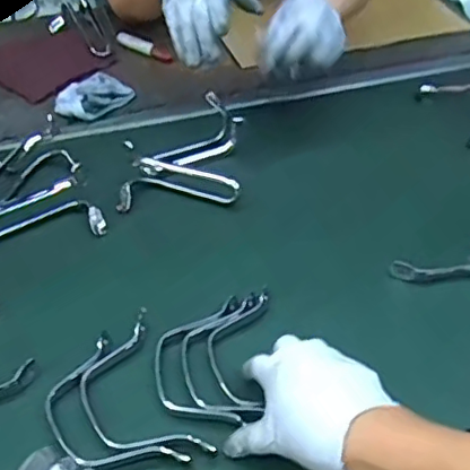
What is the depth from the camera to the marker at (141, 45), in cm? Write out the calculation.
Edges: (115, 36), (173, 58)
Real size across the view: about 8.6 cm
Apparent size = sqrt((173 - 115)^2 + (58 - 36)^2) = 62 px
Focal length: about 660 px
Distance from the camera = focal length * real size / apparent size = 660 * 8.6 / 62 = 91.5 cm
